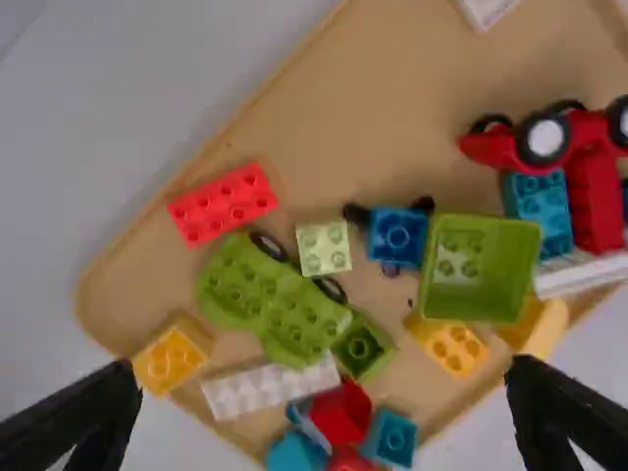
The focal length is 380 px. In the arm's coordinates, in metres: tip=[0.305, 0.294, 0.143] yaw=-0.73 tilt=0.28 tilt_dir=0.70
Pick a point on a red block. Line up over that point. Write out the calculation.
Red block: at (240, 196)
Going straight down, the gripper lands at: (314, 250)
Gap right in the picture ≈ -0.046 m
Gap up in the picture ≈ 0.034 m
Picture right, in the arm's axes = (cos(yaw), sin(yaw)) = (cos(-0.73), sin(-0.73)) = (0.745, -0.667)
Picture up, in the arm's axes = (-sin(yaw), cos(yaw)) = (0.667, 0.745)
Move = gap right × picture right + gap up × picture up = -0.046 × (0.745, -0.667) + 0.034 × (0.667, 0.745) = (-0.012, 0.056) m
New position = tip + move = (0.305, 0.294) + (-0.012, 0.056) = (0.293, 0.350) m
Distance to move = √((-0.012)² + 0.056²) = 0.057 m
Lined up to begin with (within 0.02 m)? 0.057 ≥ 0.02, so no
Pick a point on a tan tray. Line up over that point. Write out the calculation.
Tan tray: at (358, 122)
Going straight down, the gripper lands at: (314, 250)
Gap right in the picture ≈ 0.029 m
Gap up in the picture ≈ 0.080 m
Picture right, in the arm's axes = (cos(yaw), sin(yaw)) = (cos(-0.73), sin(-0.73)) = (0.745, -0.667)
Picture up, in the arm's axes = (-sin(yaw), cos(yaw)) = (0.667, 0.745)
Move = gap right × picture right + gap up × picture up = 0.029 × (0.745, -0.667) + 0.080 × (0.667, 0.745) = (0.075, 0.040) m
New position = tip + move = (0.305, 0.294) + (0.075, 0.040) = (0.380, 0.334) m
Distance to move = √(0.075² + 0.040²) = 0.085 m
Lined up to begin with (within 0.02 m)? 0.085 ≥ 0.02, so no
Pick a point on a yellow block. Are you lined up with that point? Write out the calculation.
Yellow block: at (449, 342)
Going straight down, the gripper lands at: (314, 250)
Gap right in the picture ≈ 0.093 m
Gap up in the picture ≈ -0.068 m
Picture right, in the arm's axes = (cos(yaw), sin(yaw)) = (cos(-0.73), sin(-0.73)) = (0.745, -0.667)
Picture up, in the arm's axes = (-sin(yaw), cos(yaw)) = (0.667, 0.745)
Move = gap right × picture right + gap up × picture up = 0.093 × (0.745, -0.667) + (-0.068) × (0.667, 0.745) = (0.024, -0.113) m
New position = tip + move = (0.305, 0.294) + (0.024, -0.113) = (0.329, 0.181) m
Distance to move = √(0.024² + (-0.113)²) = 0.116 m
Lined up (within 0.02 m)? 0.116 ≥ 0.02, so no
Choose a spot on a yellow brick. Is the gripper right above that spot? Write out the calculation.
Yellow brick: at (171, 360)
Going straight down, the gripper lands at: (314, 250)
Gap right in the picture ≈ -0.098 m
Gap up in the picture ≈ -0.075 m
Picture right, in the arm's axes = (cos(yaw), sin(yaw)) = (cos(-0.73), sin(-0.73)) = (0.745, -0.667)
Picture up, in the arm's axes = (-sin(yaw), cos(yaw)) = (0.667, 0.745)
Move = gap right × picture right + gap up × picture up = -0.098 × (0.745, -0.667) + (-0.075) × (0.667, 0.745) = (-0.123, 0.009) m
New position = tip + move = (0.305, 0.294) + (-0.123, 0.009) = (0.182, 0.303) m
Distance to move = √((-0.123)² + 0.009²) = 0.123 m
Lined up (within 0.02 m)? 0.123 ≥ 0.02, so no
